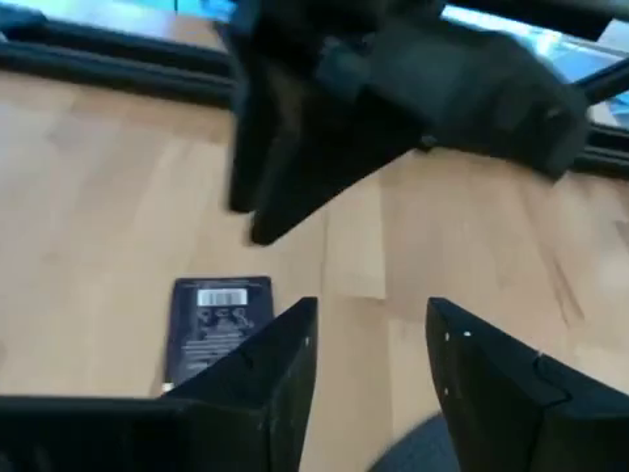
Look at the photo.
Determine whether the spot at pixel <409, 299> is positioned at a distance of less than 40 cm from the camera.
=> yes
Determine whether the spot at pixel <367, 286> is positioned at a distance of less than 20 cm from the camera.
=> no
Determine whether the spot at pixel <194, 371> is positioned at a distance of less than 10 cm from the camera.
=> no
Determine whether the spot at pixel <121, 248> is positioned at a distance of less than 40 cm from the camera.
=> yes
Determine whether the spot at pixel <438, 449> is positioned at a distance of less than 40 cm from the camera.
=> yes
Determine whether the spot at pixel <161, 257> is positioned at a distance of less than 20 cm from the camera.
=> no
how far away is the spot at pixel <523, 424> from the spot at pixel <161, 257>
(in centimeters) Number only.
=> 27.2
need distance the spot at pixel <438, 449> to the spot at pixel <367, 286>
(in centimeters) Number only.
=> 11.5
